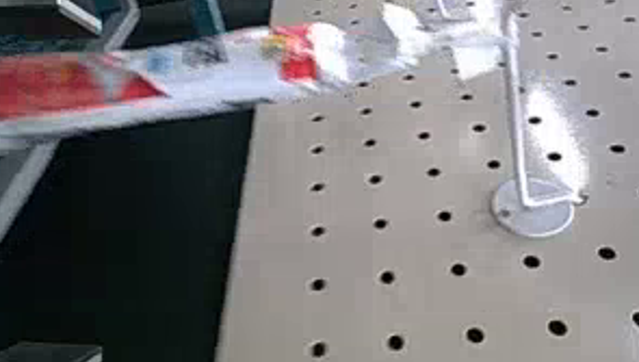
front-most of the spot at x=300, y=183, the spot at x=81, y=209:
spot at x=300, y=183
foreground pick, the spot at x=614, y=315 vs the spot at x=159, y=222:
spot at x=614, y=315
the spot at x=174, y=183 range from camera (centimeters):
29.4
farther from camera (the spot at x=148, y=308 vs the spot at x=341, y=5):
spot at x=341, y=5
Euclidean the spot at x=174, y=183–the spot at x=159, y=222 (centimeters):
3.1
